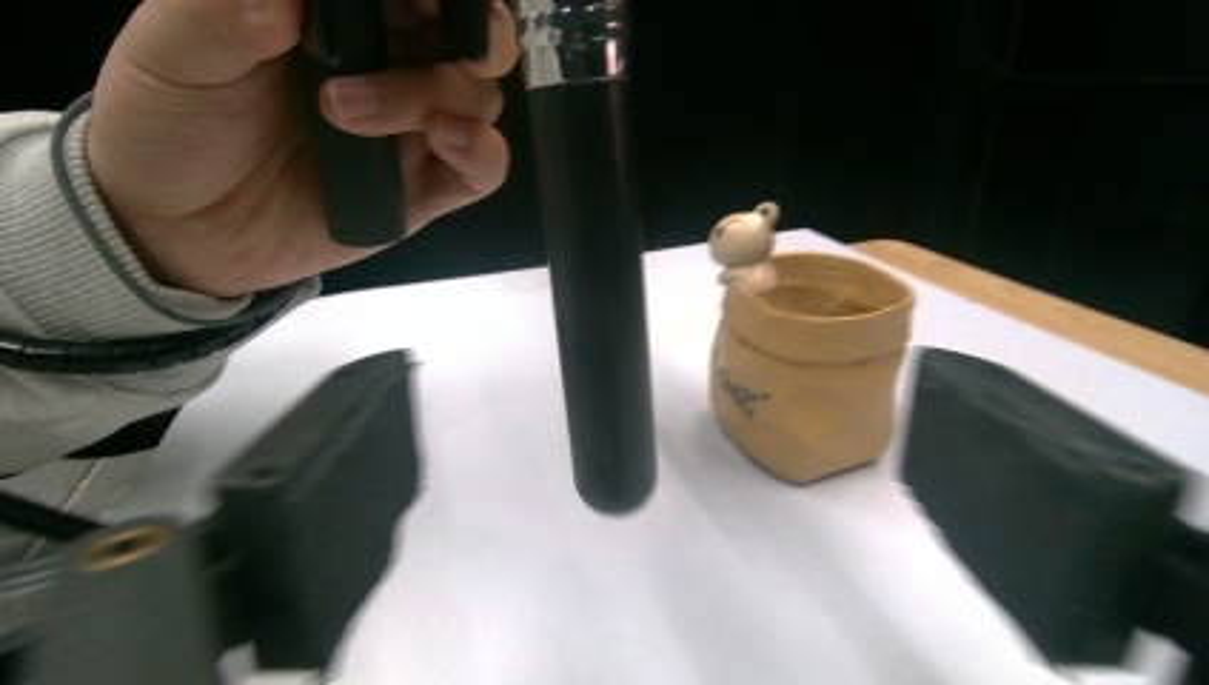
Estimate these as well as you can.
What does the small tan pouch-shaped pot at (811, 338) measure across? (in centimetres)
It's about 7.3 centimetres across.
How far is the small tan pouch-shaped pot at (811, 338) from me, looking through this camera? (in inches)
Close to 9.0 inches.
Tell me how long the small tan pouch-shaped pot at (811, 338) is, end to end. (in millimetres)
Approximately 104 millimetres.
